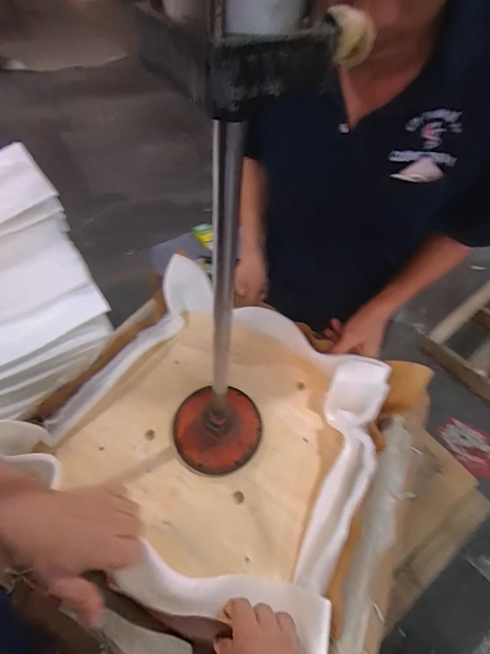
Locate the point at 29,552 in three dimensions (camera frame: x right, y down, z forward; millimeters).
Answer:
(-220, 229, 359)

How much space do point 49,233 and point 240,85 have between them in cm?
140.4

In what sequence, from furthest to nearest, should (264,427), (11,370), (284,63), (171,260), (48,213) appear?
(48,213)
(11,370)
(171,260)
(264,427)
(284,63)

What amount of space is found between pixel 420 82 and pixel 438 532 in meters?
1.602

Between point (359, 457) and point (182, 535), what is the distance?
0.277 meters

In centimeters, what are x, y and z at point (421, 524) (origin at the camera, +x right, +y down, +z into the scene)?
(71.1, 79.5, 145.2)

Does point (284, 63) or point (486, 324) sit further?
point (486, 324)

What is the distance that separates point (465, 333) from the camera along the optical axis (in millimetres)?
2016

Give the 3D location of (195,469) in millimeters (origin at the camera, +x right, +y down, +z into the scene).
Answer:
(-77, 219, 542)

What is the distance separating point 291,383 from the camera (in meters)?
0.653

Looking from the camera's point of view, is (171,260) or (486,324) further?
(486,324)

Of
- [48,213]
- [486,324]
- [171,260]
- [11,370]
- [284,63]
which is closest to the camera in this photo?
[284,63]

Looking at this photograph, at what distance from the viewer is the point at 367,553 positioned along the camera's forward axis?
48.0cm

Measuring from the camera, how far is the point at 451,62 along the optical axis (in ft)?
1.251

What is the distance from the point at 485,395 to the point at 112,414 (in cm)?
193.9

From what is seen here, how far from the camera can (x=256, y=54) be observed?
0.144 meters

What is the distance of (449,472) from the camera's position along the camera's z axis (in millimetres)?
1573

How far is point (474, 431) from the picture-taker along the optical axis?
5.878 ft

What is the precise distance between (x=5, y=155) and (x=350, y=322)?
167.5 centimetres

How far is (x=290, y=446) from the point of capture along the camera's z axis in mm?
583

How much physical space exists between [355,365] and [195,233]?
113.6cm

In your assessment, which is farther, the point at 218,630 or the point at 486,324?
the point at 486,324

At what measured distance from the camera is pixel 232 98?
151 mm
